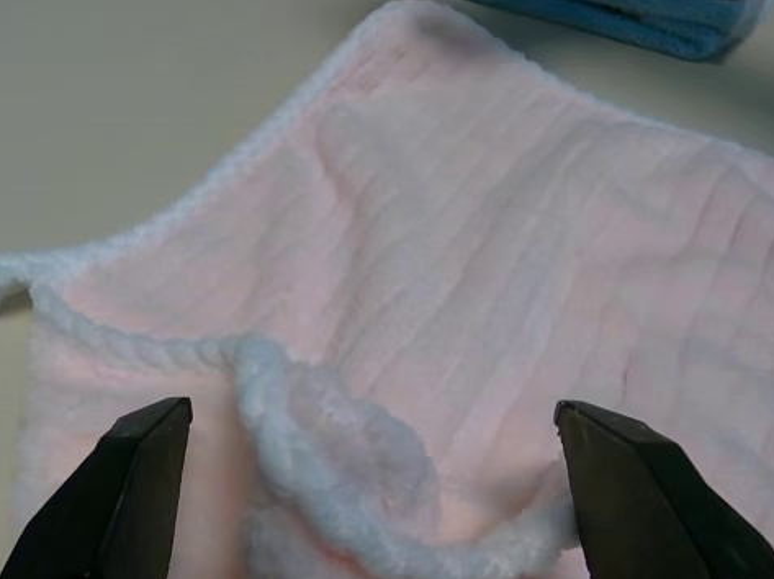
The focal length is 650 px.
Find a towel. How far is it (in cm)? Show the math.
Pixel: (663, 17)
Endpoints: (473, 1), (761, 17)
Apparent size = √((761 - 473)² + (17 - 1)²) = 288 px
Actual size ≈ 14.8 cm
Depth = focal length × actual size / apparent size = 650 × 14.8 / 288 = 33.4 cm
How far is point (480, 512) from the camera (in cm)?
15.6
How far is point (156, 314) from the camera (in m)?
0.186
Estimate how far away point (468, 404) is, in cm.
17.5
